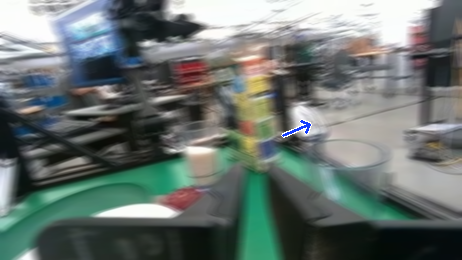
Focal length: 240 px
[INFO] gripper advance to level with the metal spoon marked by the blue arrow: 19.8 cm
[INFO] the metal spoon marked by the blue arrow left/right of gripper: right
